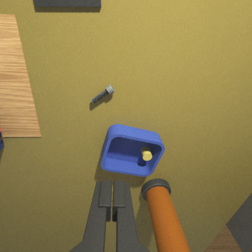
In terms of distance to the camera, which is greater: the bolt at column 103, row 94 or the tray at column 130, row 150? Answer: Ranking the bolt at column 103, row 94 and the tray at column 130, row 150 by depth, the farther comes out as the tray.
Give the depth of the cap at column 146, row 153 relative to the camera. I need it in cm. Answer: The distance between the lens and the cap at column 146, row 153 is 43.8 cm.
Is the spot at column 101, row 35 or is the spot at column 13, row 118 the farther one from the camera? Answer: Of the spot at column 101, row 35 and the spot at column 13, row 118, the more distant from the viewpoint is the spot at column 13, row 118.
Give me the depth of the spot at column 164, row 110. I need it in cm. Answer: The distance from the camera to the spot at column 164, row 110 is 41.7 cm.
